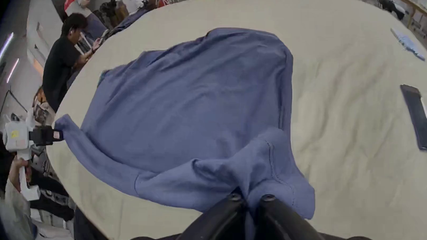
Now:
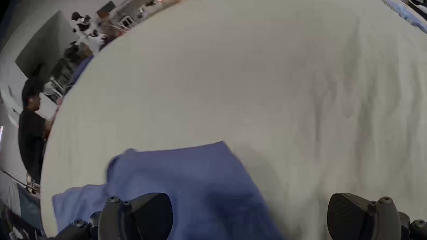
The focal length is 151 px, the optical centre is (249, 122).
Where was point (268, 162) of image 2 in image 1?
[297, 72]
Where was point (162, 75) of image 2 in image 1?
hidden
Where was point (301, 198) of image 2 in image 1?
[309, 86]
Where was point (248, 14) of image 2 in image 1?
[294, 16]
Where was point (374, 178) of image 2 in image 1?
[344, 91]
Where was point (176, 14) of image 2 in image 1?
[239, 0]
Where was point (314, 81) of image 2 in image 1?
[322, 53]
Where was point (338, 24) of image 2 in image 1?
[345, 34]
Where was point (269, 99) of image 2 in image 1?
[300, 54]
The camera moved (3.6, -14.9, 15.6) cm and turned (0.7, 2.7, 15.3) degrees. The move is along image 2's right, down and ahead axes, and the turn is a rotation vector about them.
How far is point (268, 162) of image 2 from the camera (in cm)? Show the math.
Same point in image 1: (297, 72)
Lens distortion: too large to triangulate
Estimated depth ≈ 12.4 cm
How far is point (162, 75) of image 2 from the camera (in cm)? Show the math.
Same point in image 1: hidden, so can't triangulate
Estimated depth ≈ 21.6 cm
